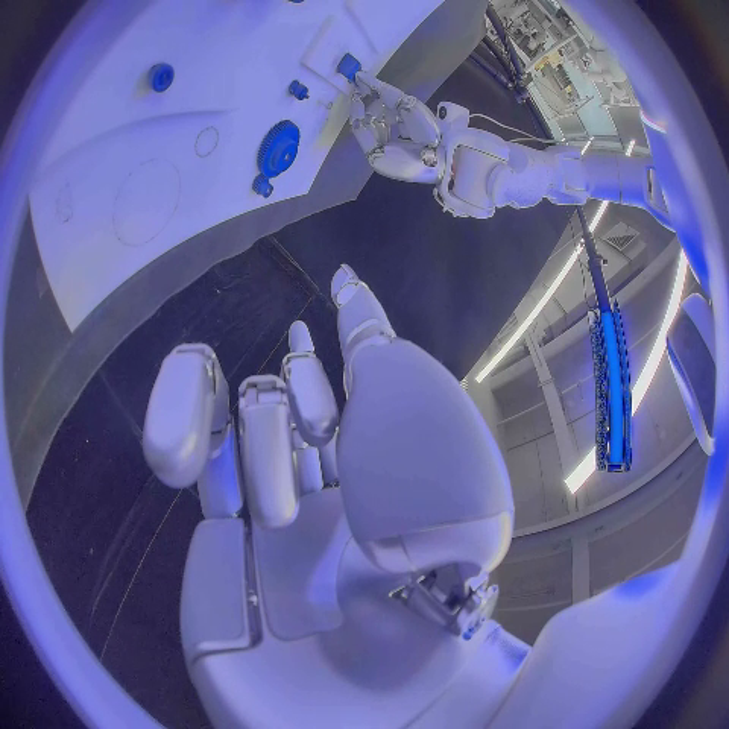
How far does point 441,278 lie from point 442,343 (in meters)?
0.331

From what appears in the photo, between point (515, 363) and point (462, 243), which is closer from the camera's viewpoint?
point (462, 243)

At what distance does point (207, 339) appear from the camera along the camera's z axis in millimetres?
590

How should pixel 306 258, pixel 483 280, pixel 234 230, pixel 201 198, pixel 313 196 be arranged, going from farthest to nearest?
pixel 483 280, pixel 306 258, pixel 313 196, pixel 234 230, pixel 201 198

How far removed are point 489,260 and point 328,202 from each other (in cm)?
95.8

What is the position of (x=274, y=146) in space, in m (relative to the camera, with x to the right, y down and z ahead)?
(-0.090, -0.187, 0.162)

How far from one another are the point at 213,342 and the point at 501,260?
1.456 metres

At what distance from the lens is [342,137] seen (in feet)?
0.923

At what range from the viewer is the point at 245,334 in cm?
68.4

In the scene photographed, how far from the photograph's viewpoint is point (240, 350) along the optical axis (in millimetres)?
675

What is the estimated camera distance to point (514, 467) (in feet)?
7.168

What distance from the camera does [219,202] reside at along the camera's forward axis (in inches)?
6.56

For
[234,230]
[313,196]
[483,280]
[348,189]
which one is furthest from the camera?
[483,280]

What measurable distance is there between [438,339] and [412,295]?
29.2cm

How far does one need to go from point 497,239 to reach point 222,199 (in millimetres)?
1261

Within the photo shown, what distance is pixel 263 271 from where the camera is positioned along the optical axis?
0.704 meters

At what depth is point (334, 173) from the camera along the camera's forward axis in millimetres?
379

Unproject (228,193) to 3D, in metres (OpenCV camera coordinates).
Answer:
(-0.142, -0.151, 0.170)

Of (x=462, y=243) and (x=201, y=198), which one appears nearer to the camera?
(x=201, y=198)

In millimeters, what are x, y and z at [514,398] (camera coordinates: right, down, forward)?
(2245, 399, 2432)

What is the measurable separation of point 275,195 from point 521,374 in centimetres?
332.1

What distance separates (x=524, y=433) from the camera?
2.209 meters

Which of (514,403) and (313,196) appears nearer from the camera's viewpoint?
(313,196)
